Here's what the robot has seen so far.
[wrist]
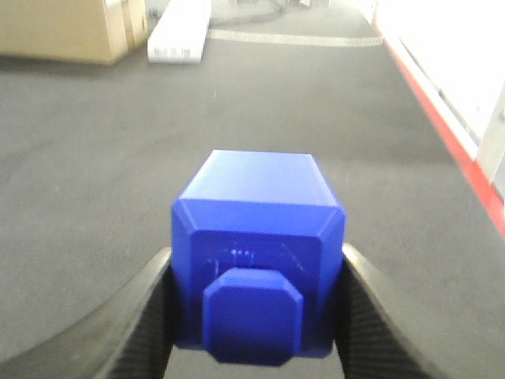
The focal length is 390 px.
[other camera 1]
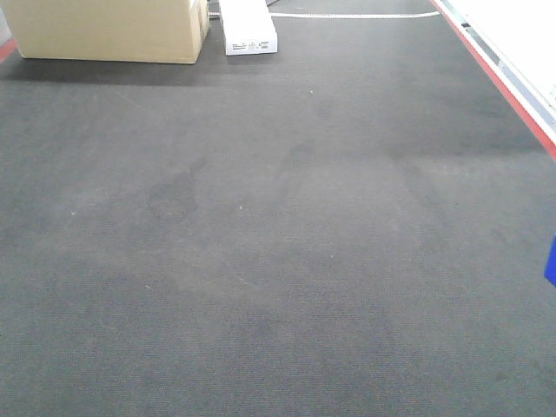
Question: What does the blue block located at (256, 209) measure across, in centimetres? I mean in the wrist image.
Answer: 4.8cm.

